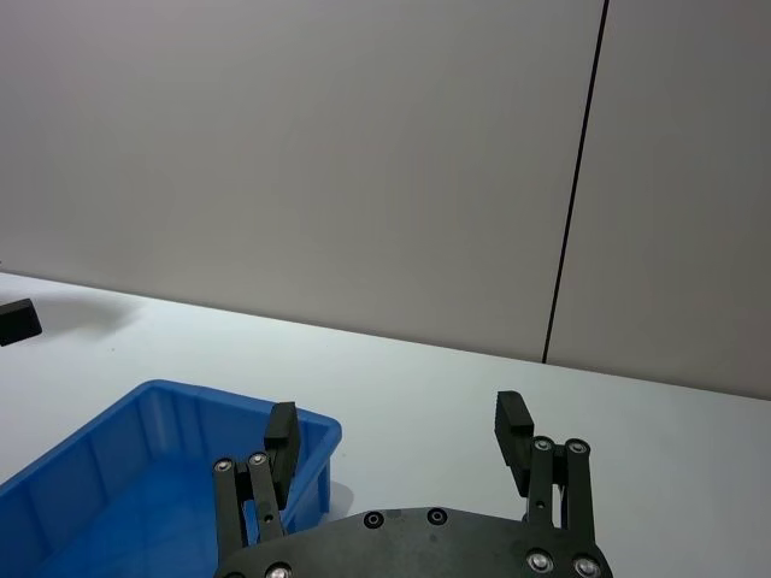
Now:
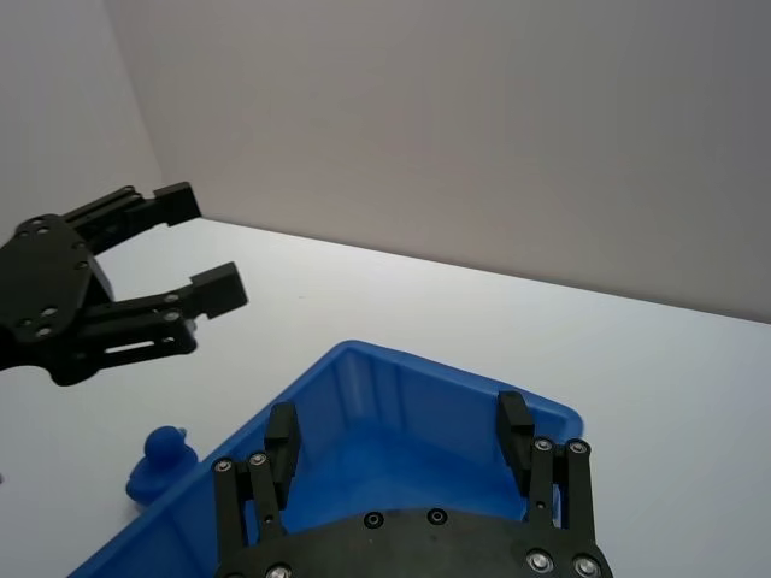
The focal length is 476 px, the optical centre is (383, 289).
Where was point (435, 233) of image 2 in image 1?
[249, 288]
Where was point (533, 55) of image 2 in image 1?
[322, 148]
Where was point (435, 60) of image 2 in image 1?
[245, 143]
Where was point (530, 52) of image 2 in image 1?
[320, 145]
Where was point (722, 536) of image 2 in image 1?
[444, 505]
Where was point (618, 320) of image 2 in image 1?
[395, 358]
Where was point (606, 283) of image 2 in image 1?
[389, 329]
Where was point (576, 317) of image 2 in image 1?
[363, 357]
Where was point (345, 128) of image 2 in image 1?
[164, 191]
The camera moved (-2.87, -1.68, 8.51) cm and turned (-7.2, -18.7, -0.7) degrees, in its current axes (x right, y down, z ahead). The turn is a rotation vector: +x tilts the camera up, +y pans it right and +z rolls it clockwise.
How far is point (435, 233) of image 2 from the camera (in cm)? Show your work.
In image 1: (249, 288)
Lens distortion: small
Without the rotation = (249, 288) rotated by (7.2, 18.7, 0.7) degrees = (408, 228)
Parallax in x = 408 - 435 = -27 px
Pixels from centre = 408 - 383 = 25 px
Depth = (focal length * move right - pixels from centre * move ahead) / parallax = (476 * (-2.87) - 25 * 8.51) / (-27) = (-1366.12 - 212.75) / (-27) = -1578.87 / (-27) = 58.5 cm
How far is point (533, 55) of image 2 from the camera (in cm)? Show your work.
In image 1: (322, 148)
Lens distortion: small
Without the rotation = (322, 148) rotated by (7.2, 18.7, 0.7) degrees = (482, 77)
Parallax in x = 482 - 533 = -51 px
Pixels from centre = 482 - 383 = 99 px
Depth = (focal length * move right - pixels from centre * move ahead) / parallax = (476 * (-2.87) - 99 * 8.51) / (-51) = (-1366.12 - 842.49) / (-51) = -2208.61 / (-51) = 43.3 cm
